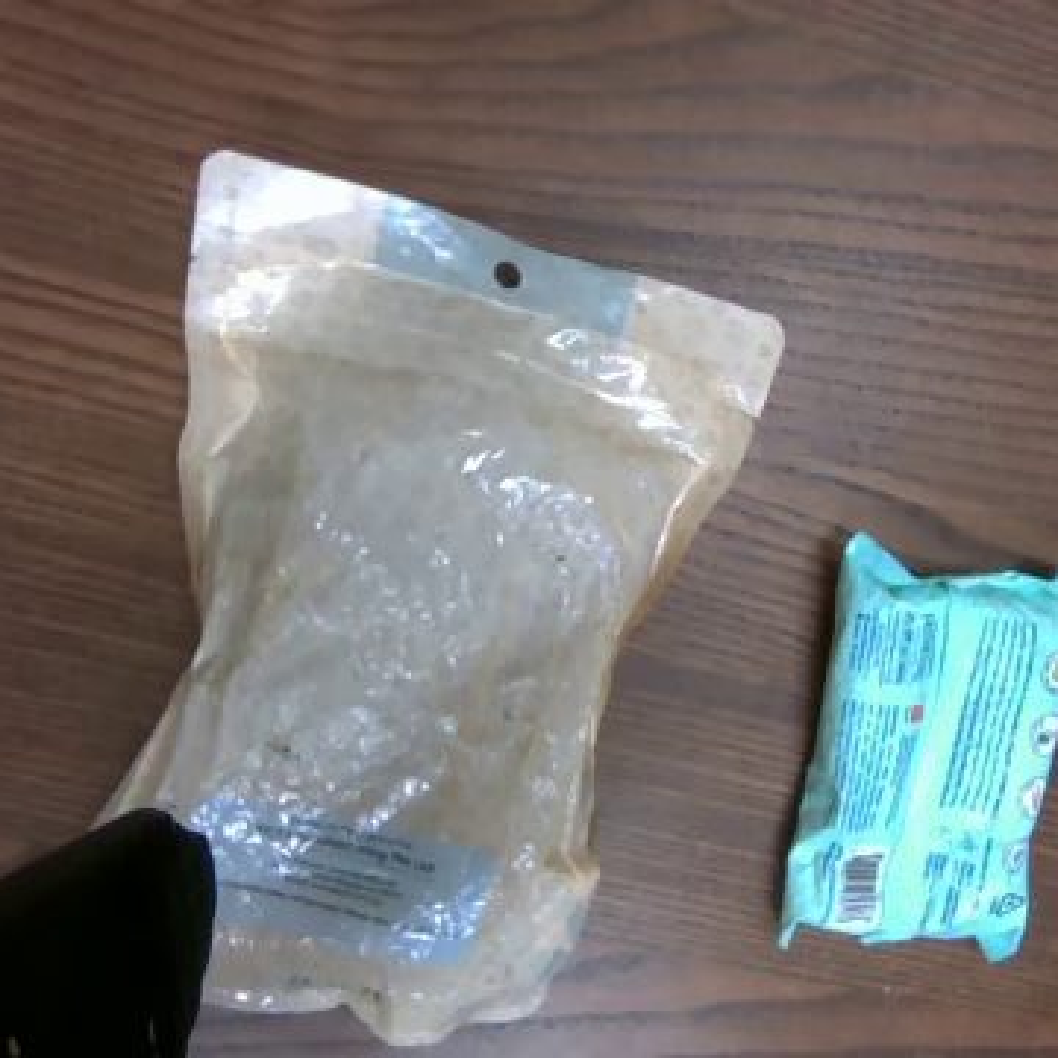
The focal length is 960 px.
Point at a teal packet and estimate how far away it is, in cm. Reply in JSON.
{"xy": [956, 645], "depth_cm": 27.5}
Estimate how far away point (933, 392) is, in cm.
29.7
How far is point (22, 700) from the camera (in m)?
0.270
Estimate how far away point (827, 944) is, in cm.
30.8
